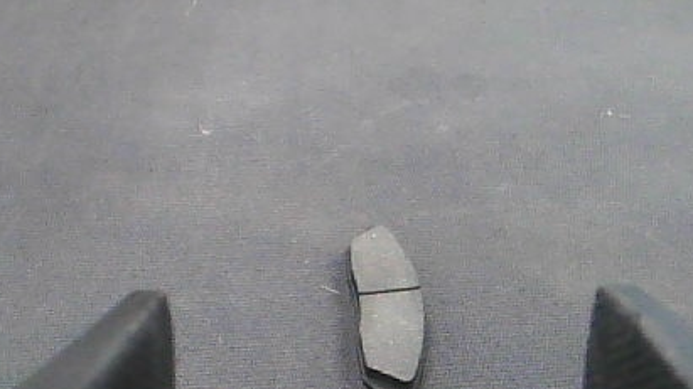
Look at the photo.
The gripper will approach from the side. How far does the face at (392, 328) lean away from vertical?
approximately 88°
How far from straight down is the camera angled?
approximately 48°
